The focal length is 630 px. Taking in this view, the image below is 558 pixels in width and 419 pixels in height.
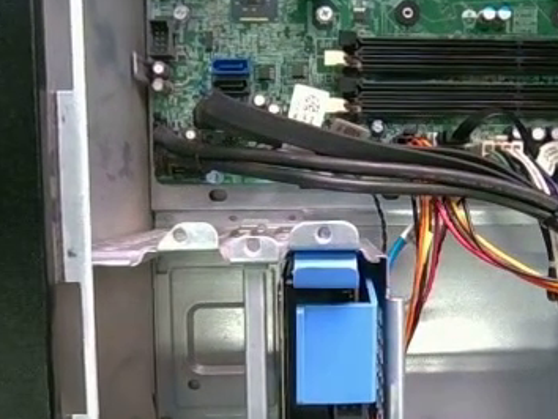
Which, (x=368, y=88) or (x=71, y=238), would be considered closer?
(x=71, y=238)

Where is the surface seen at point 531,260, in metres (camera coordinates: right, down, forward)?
(0.131, 0.026, 0.311)

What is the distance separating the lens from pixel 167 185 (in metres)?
0.307

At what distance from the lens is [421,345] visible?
0.314 meters

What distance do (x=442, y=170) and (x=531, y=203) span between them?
0.039m

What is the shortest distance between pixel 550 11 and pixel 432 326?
16.5 cm

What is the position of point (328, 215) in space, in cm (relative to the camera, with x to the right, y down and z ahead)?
(2.5, 0.3, 30.4)

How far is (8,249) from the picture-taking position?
145 millimetres

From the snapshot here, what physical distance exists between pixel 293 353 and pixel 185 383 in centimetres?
17.4

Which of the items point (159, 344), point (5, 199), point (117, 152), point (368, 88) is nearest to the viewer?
point (5, 199)

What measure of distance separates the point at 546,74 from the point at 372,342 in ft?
0.630

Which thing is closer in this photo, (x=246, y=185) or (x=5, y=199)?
(x=5, y=199)

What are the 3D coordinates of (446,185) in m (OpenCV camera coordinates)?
(0.064, -0.009, 0.232)

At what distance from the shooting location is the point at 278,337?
0.538ft

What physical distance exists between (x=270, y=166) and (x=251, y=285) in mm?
80

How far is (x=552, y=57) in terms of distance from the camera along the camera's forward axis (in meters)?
0.287

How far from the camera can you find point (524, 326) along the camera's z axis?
1.023ft

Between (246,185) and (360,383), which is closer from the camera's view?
(360,383)

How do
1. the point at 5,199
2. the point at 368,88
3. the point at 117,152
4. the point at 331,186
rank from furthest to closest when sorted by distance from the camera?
the point at 368,88
the point at 117,152
the point at 331,186
the point at 5,199

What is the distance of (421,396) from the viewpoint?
1.032 feet

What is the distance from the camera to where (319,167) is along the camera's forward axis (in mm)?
228

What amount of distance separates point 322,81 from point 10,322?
191 millimetres

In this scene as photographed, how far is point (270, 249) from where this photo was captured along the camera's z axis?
0.158m
